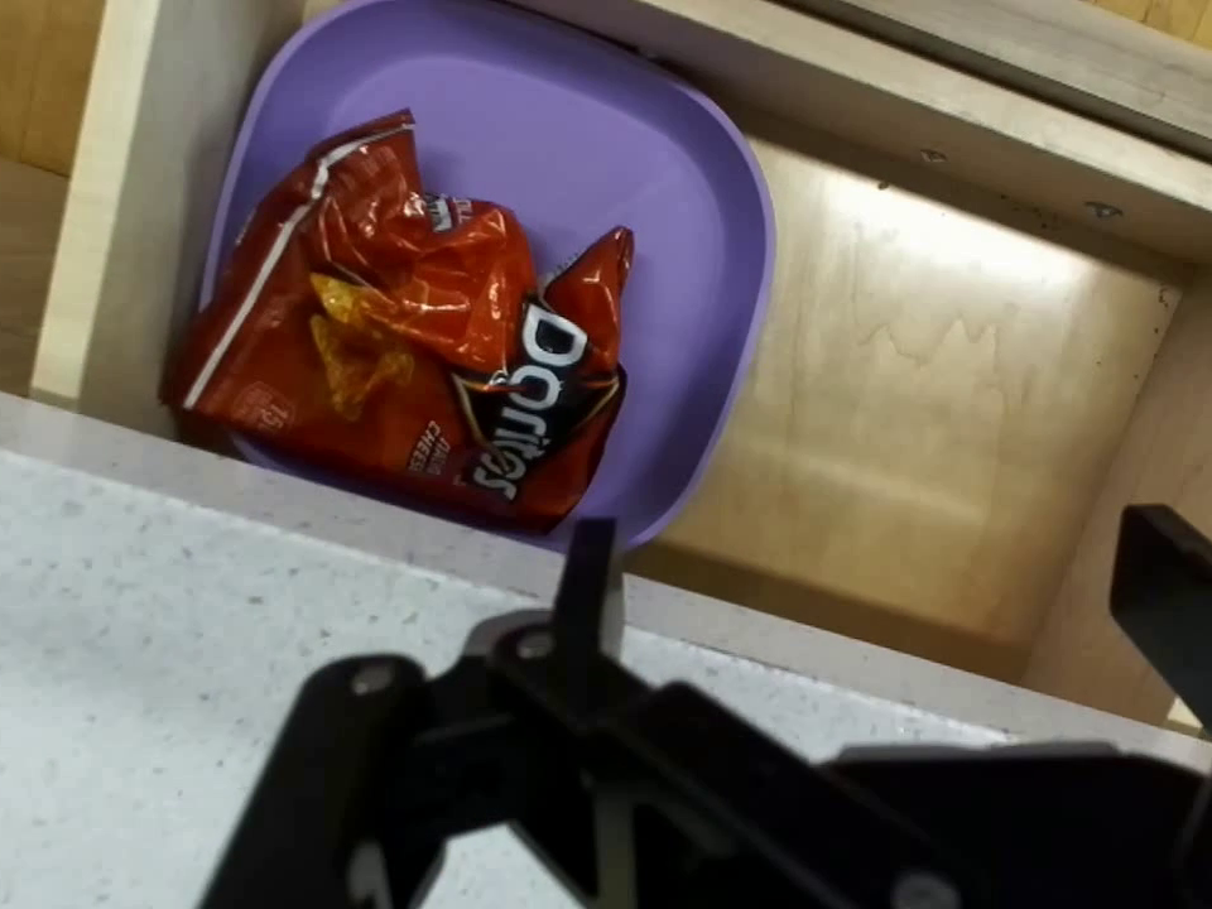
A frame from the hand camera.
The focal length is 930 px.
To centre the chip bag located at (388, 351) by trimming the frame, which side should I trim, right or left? Right
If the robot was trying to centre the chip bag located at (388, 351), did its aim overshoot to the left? No
